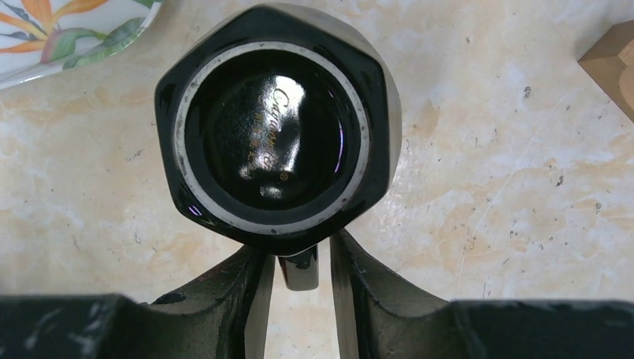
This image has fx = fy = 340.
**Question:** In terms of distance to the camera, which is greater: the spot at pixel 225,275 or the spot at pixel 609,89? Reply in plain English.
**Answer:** The spot at pixel 609,89 lies farther out.

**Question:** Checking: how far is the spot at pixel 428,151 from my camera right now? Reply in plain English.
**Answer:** Estimated at 195 millimetres.

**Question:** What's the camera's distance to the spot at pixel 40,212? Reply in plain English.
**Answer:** It's roughly 200 millimetres from the lens.

